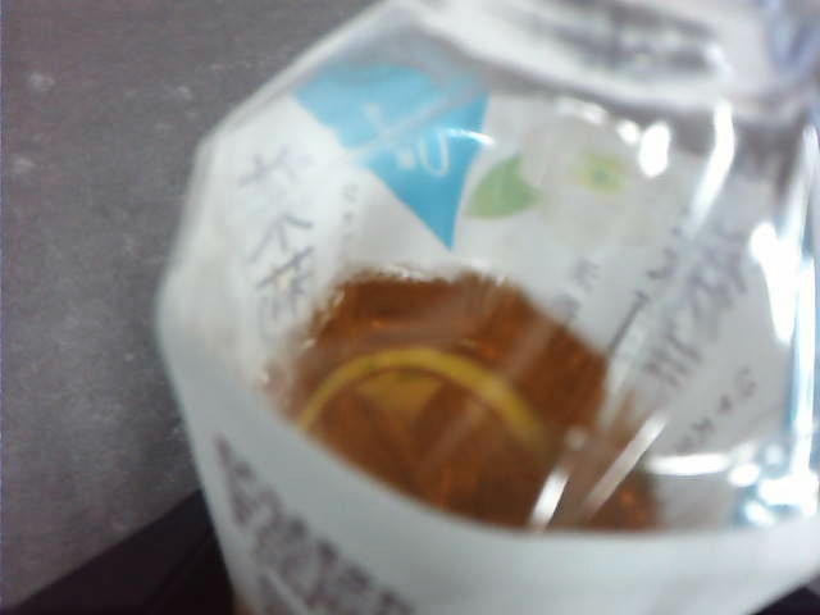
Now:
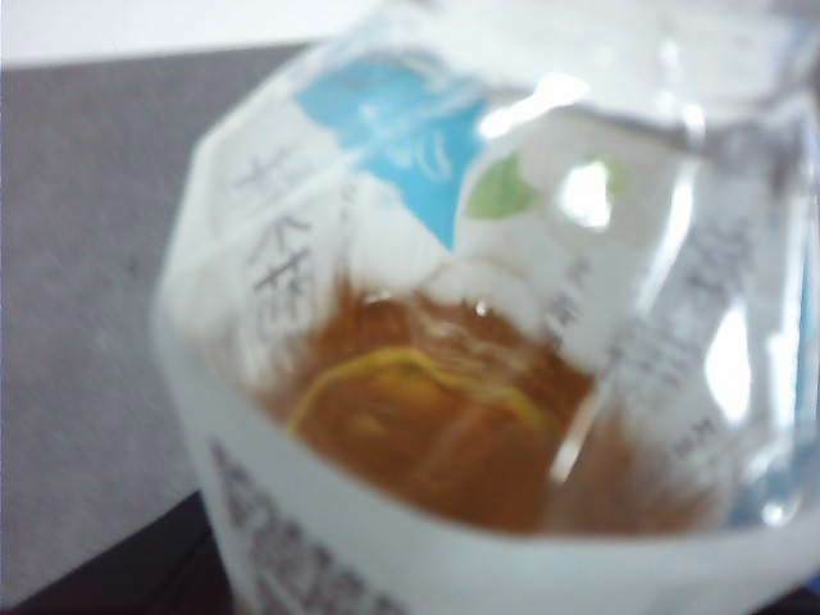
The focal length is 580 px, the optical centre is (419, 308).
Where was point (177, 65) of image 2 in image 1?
out of view
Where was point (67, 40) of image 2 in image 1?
out of view
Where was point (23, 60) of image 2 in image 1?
out of view
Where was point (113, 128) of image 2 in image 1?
out of view
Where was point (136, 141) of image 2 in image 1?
out of view
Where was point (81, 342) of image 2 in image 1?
out of view
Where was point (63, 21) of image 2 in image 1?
out of view
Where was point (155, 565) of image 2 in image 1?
on the gripper
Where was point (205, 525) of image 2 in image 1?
on the gripper
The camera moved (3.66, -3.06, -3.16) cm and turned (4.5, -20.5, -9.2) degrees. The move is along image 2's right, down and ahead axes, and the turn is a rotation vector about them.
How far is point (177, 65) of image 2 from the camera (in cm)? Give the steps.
In image 1: out of view, so can't triangulate
Depth ≈ 57.5 cm
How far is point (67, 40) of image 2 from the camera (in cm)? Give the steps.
In image 1: out of view, so can't triangulate
Depth ≈ 53.8 cm
